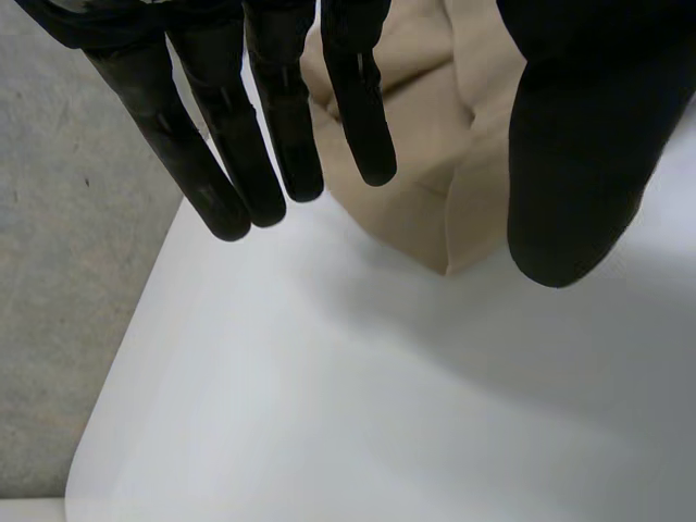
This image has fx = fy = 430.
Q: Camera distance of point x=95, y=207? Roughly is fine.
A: 534 millimetres.
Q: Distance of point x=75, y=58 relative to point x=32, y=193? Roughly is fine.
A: 166 millimetres.
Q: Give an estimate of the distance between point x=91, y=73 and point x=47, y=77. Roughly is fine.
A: 48 millimetres.
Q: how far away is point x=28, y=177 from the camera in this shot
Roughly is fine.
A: 484 millimetres.
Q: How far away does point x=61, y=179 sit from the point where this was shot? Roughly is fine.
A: 506 millimetres.
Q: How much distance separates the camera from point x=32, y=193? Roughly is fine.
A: 489 millimetres.
